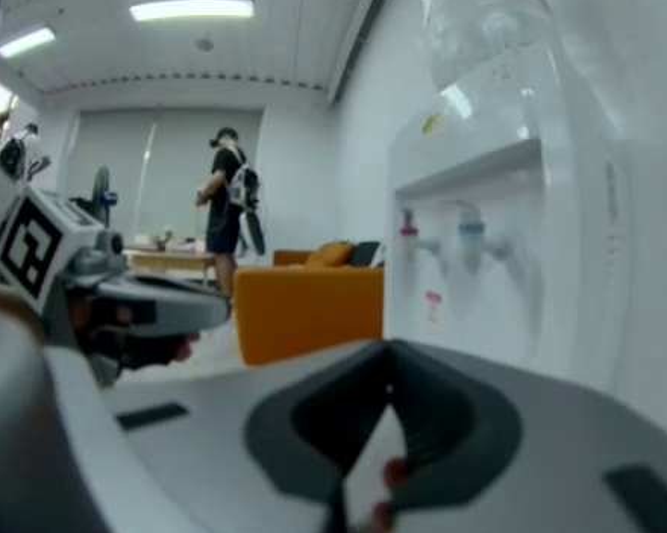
How far is pixel (350, 259) from me, looking through this camera?
1.53 m
Tell me which of pixel (376, 71) and pixel (598, 253) sits nearer to the lens.
Pixel (598, 253)
Give an estimate of the distance between pixel (391, 220) and pixel (191, 88).
4.13 m
Let me know the depth of pixel (185, 177).
3.05 m
Going by depth from the camera, is pixel (191, 88) the nearer one relative to pixel (391, 220)? Answer yes or no.
No
Where along the depth axis is pixel (499, 135), counting from the camera?
0.14 m
Length of the straight line joining pixel (376, 71) and pixel (598, 253)?
1.94 m
